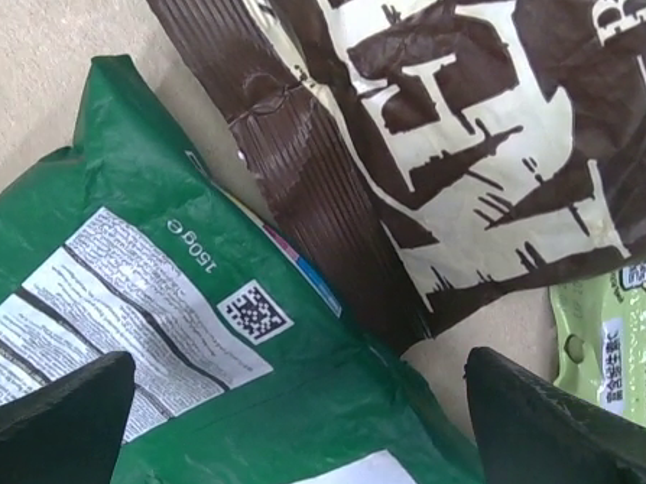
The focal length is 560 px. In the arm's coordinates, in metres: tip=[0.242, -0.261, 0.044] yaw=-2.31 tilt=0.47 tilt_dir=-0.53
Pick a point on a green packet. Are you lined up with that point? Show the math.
Green packet: at (301, 447)
Going straight down, the gripper lands at: (298, 359)
Offset right in the image: about 0.000 m
Offset up in the image: about -0.031 m
Image right, in the arm's axes = (cos(yaw), sin(yaw)) = (cos(-2.31), sin(-2.31)) = (-0.674, -0.739)
Image up, in the arm's axes = (-sin(yaw), cos(yaw)) = (0.739, -0.674)
Move = offset right * image right + offset up * image up = 0.000 * (-0.674, -0.739) + (-0.031) * (0.739, -0.674) = (-0.023, 0.021) m
Target = tip + move = (0.242, -0.261) + (-0.023, 0.021) = (0.219, -0.240) m
Length of the move = sqrt((-0.023)^2 + 0.021^2) = 0.031 m
Lined up (within 0.02 m)? 0.031 >= 0.02, so no
